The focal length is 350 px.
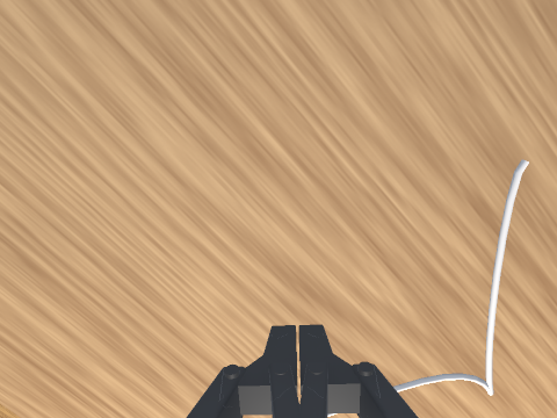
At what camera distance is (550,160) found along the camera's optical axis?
0.722ft

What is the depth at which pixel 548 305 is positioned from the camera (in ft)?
0.827

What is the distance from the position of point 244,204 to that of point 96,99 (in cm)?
11.4

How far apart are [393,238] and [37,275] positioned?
264 mm

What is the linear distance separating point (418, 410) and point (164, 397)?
0.703 feet

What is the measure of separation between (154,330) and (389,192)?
0.678ft

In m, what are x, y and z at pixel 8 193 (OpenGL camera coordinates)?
(-0.186, 0.011, -0.245)

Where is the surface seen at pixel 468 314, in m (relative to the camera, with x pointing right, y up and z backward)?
(0.144, -0.079, -0.257)

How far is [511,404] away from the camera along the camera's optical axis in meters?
0.281

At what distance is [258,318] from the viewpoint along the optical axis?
0.267 meters

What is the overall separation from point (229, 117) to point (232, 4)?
64mm

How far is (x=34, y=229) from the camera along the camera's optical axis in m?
0.252

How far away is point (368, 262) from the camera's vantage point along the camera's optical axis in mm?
248

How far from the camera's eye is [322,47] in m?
0.207

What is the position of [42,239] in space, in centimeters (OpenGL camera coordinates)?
(-17.0, -2.2, -25.5)

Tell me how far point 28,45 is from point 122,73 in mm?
58

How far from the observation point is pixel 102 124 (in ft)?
0.746

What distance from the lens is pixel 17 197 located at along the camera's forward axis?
0.246 m
